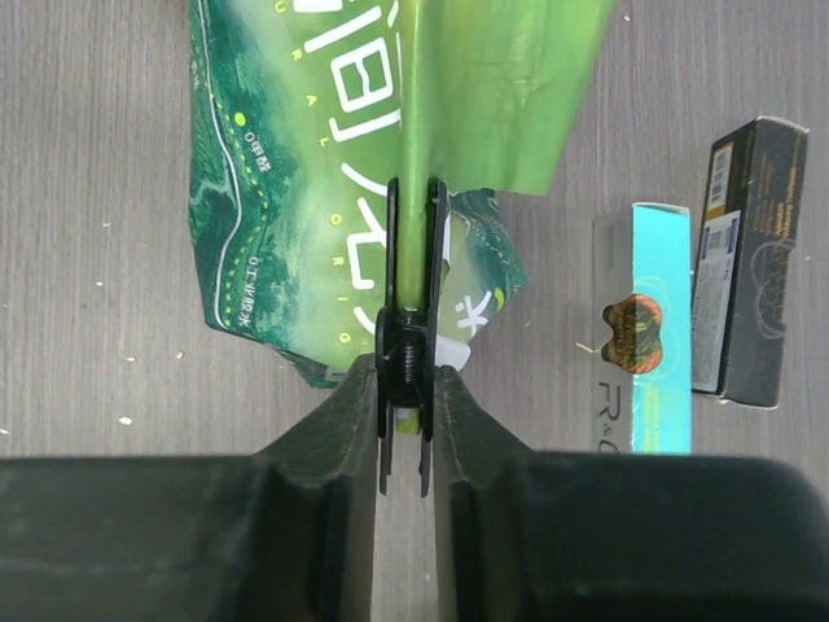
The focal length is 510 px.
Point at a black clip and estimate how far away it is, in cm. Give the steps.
Position in the image: (407, 331)
Opposite edges: (375, 334), (436, 338)
Size in the image = sqrt((436 - 375)**2 + (338 - 334)**2) = 61 px
True size ~ 1.7 cm
Distance from the camera = focal length * true size / size in the image = 510 * 1.7 / 61 = 14.2 cm
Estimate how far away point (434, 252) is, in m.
0.14
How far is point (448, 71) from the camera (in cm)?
15.0
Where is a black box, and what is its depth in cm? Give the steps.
Position in the image: (755, 174)
Opposite edges: (729, 399), (761, 117)
Size in the image = sqrt((761 - 729)**2 + (399 - 117)**2) = 284 px
True size ~ 18.5 cm
Distance from the camera = focal length * true size / size in the image = 510 * 18.5 / 284 = 33.2 cm
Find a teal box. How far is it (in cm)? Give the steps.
Position in the image: (643, 240)
Opposite edges: (593, 329), (689, 329)
Size in the image = 689 - 593 = 96 px
True size ~ 5.9 cm
Distance from the camera = focal length * true size / size in the image = 510 * 5.9 / 96 = 31.3 cm
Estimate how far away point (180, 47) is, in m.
0.30
